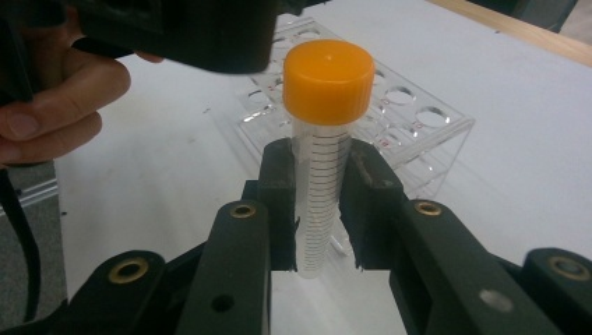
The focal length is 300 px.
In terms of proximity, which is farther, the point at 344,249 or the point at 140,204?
the point at 140,204

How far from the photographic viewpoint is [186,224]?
0.204 m

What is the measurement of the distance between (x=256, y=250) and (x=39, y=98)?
14.1 centimetres

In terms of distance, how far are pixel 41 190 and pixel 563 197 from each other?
4.580 ft

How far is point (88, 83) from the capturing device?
14.6 cm

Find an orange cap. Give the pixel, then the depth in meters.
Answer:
(328,80), 0.059 meters

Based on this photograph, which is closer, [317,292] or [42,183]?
[317,292]

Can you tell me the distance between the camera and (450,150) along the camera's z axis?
0.243 meters

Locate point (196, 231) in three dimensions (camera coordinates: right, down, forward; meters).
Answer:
(-0.066, 0.042, 0.200)

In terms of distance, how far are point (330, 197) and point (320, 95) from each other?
3.4cm

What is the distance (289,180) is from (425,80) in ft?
0.945

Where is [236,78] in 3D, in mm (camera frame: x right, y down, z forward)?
(-62, -94, 321)

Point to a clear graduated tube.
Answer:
(321, 189)

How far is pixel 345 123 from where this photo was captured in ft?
0.215

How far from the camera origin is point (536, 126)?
0.259 metres

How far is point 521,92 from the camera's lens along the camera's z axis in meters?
0.290

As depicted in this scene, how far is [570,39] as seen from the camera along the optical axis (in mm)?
396

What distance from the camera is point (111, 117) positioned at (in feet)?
0.924

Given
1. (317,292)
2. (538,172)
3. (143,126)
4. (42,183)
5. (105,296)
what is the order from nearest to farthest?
(105,296), (317,292), (538,172), (143,126), (42,183)
